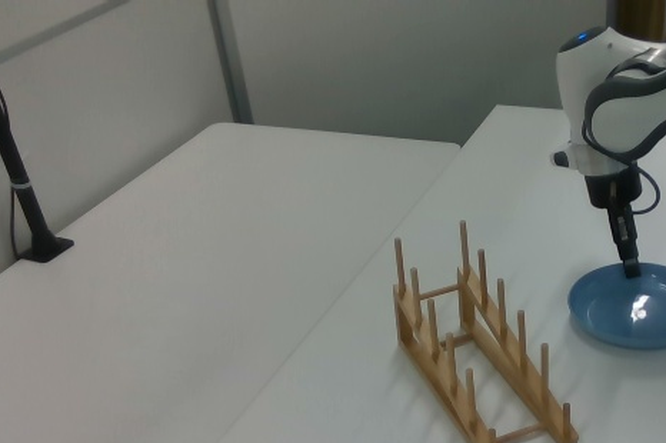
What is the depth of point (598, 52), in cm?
111.1
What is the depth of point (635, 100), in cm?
101.8
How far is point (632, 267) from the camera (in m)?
1.294
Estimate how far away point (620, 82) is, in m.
1.037
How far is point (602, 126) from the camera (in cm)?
104.8
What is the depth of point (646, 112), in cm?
101.7
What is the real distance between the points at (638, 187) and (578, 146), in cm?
10.7
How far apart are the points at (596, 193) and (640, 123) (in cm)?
20.6
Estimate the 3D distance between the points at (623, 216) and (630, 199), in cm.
2.6
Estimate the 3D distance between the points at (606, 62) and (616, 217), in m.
0.219
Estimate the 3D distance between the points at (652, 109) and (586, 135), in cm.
16.6
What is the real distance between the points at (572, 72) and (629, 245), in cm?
25.5
